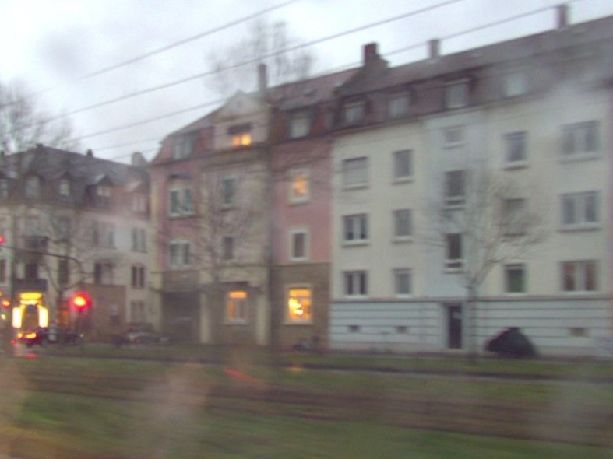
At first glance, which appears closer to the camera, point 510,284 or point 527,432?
point 527,432

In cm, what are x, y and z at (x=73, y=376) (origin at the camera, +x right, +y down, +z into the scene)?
(-577, 354, 1853)

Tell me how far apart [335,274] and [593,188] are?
14.1m

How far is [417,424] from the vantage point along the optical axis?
32.0ft

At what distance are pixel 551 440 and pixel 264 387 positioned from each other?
8.30 meters

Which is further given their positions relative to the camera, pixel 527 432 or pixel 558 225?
pixel 558 225

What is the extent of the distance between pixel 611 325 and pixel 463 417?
27.8 m

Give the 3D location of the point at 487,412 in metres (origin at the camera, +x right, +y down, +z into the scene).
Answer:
(2.56, 2.55, 11.24)

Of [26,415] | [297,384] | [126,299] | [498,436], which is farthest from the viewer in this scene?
[126,299]

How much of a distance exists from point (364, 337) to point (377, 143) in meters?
10.3

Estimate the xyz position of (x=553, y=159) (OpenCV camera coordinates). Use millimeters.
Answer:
(11377, -3067, 38238)

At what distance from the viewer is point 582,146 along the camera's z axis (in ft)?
124

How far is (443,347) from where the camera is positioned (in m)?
40.3

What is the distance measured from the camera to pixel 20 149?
28686 mm

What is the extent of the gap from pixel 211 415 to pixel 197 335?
4156 cm

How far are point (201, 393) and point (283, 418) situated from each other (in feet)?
13.5

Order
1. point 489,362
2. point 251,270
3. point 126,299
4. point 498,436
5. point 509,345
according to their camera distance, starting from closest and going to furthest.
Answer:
point 498,436, point 489,362, point 509,345, point 251,270, point 126,299

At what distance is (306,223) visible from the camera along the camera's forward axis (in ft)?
151

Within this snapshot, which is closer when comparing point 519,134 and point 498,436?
point 498,436

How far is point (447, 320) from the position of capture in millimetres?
40434

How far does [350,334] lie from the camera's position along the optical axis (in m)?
43.6

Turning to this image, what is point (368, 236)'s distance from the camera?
43.5 metres

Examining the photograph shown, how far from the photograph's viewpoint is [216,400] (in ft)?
41.4
